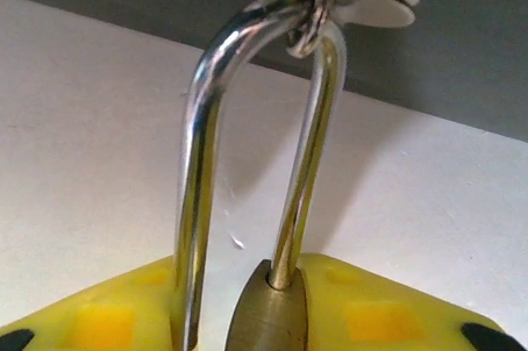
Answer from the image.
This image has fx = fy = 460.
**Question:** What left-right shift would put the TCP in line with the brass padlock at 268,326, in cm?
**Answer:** The lateral move that lines the hand up with the brass padlock at 268,326 is 0.4 centimetres to the right.

